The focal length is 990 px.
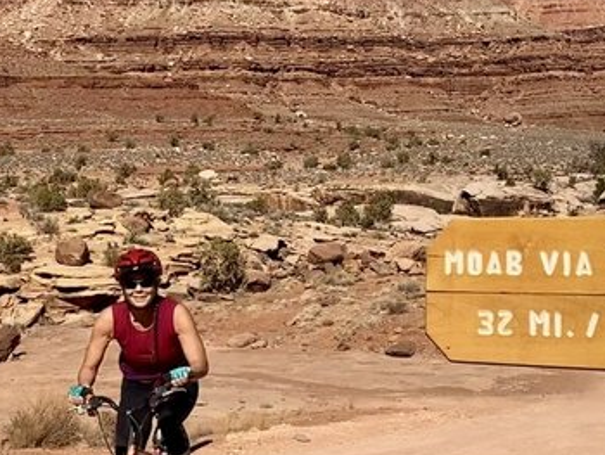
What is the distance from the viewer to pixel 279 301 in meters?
19.2

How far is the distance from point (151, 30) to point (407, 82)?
17.4 meters

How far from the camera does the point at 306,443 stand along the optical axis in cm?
988

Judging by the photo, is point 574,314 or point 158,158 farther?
point 158,158

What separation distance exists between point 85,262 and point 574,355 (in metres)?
17.2

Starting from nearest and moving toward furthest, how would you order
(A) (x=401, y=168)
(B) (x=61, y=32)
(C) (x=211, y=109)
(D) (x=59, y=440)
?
(D) (x=59, y=440)
(A) (x=401, y=168)
(C) (x=211, y=109)
(B) (x=61, y=32)

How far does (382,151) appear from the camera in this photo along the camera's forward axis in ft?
161

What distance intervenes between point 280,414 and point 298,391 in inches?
68.4

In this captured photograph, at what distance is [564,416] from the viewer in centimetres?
1135

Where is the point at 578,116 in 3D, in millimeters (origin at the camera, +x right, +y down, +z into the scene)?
(18882, -7578, 66386)

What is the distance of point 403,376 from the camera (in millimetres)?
14466

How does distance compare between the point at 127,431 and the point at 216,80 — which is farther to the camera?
the point at 216,80

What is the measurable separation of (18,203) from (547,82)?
4944 cm

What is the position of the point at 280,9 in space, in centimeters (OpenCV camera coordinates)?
(-148, -1543, 7001)

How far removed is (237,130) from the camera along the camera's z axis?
177 feet

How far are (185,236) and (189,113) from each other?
3583 centimetres

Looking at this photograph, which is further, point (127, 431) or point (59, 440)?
point (59, 440)

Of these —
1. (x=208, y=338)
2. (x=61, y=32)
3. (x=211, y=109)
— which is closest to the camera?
(x=208, y=338)

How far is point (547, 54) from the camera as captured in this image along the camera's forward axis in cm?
7080

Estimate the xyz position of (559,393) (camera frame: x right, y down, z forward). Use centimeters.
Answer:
(348, 224, 1317)

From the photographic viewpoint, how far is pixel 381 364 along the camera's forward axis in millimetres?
15290

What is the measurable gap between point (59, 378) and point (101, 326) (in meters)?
8.44

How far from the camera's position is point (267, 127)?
55.2m
